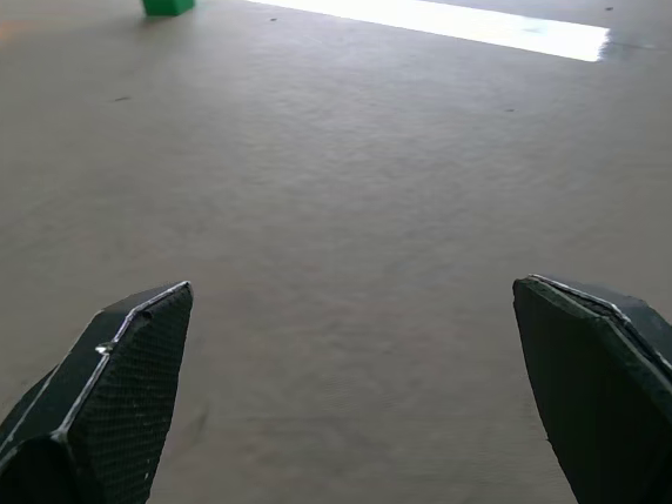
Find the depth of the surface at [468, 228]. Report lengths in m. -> 0.156 meters.
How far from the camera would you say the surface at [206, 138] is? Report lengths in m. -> The depth is 0.211 meters.
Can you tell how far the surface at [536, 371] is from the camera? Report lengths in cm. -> 8.9 centimeters from the camera.
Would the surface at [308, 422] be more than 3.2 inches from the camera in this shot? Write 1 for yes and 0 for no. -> 1
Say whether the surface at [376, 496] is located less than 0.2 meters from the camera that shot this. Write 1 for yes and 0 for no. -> 1
